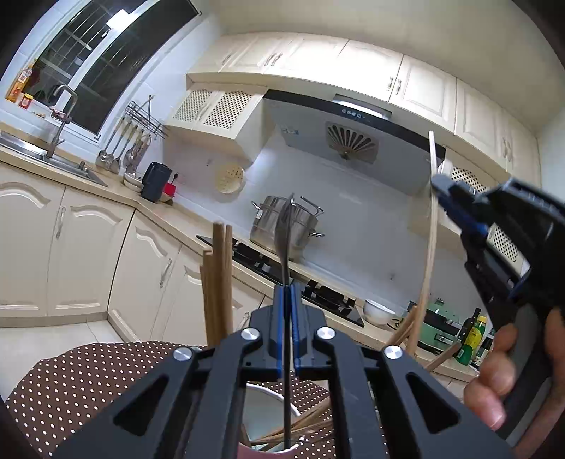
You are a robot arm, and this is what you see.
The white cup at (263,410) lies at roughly 157 mm from the camera.
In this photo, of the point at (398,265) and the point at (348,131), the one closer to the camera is the point at (348,131).
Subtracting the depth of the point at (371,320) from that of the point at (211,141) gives 530 mm.
